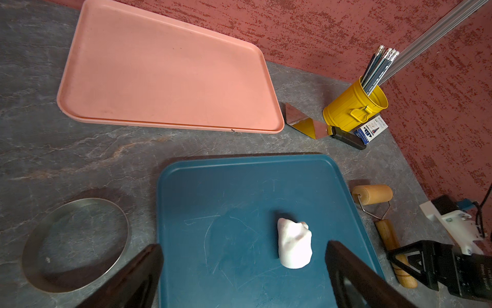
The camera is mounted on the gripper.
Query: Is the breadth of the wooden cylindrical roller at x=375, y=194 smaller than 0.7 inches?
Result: Nope.
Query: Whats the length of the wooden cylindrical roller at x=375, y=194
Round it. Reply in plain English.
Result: My estimate is 4 inches.
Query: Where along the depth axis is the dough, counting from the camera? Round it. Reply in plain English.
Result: 10 inches or so.
